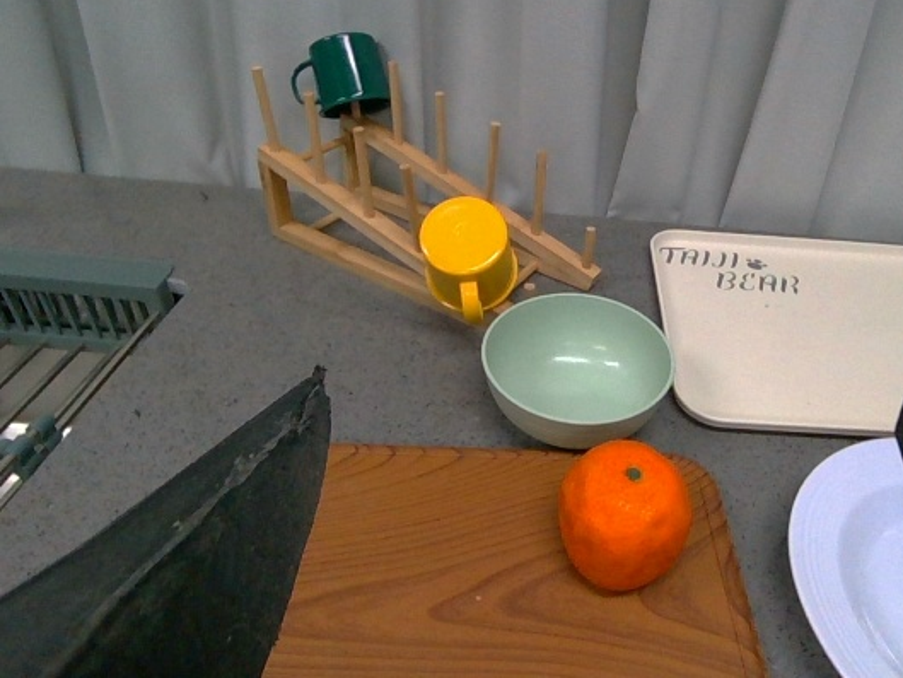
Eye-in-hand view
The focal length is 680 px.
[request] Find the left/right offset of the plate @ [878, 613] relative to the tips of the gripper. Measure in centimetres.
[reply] Approximately 17.7cm to the right.
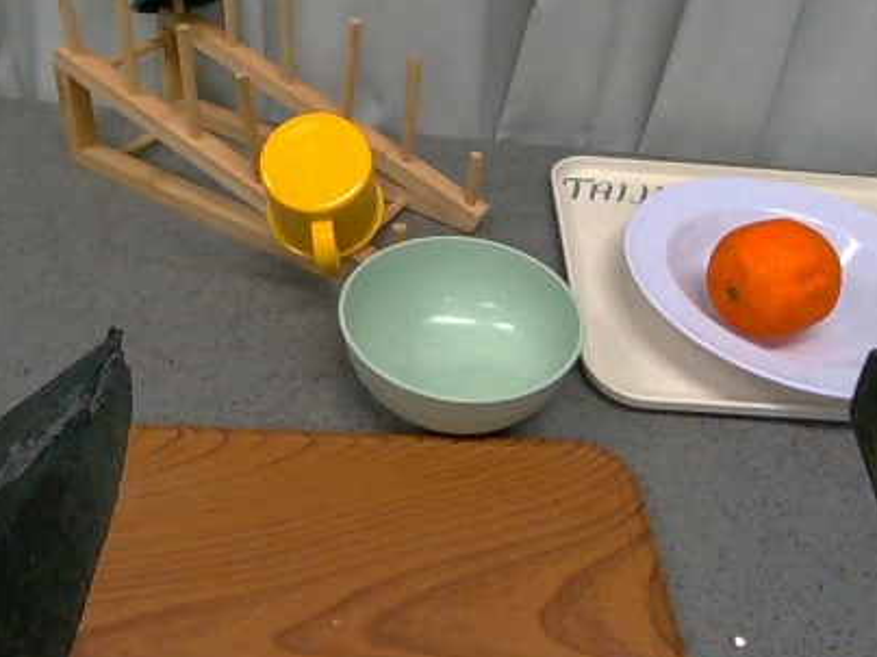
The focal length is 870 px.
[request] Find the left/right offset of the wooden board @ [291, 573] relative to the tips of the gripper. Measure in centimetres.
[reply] Approximately 6.1cm to the left.
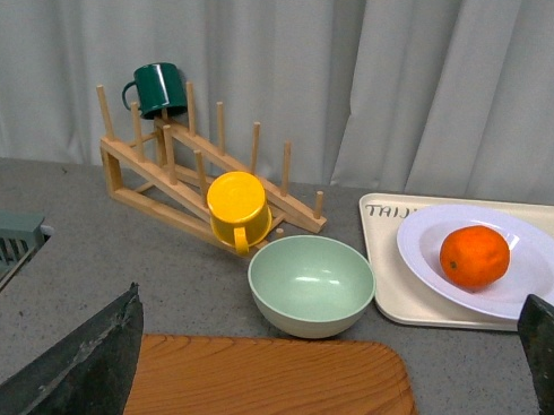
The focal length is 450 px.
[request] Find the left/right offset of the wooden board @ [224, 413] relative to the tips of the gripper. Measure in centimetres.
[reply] Approximately 6.3cm to the left.
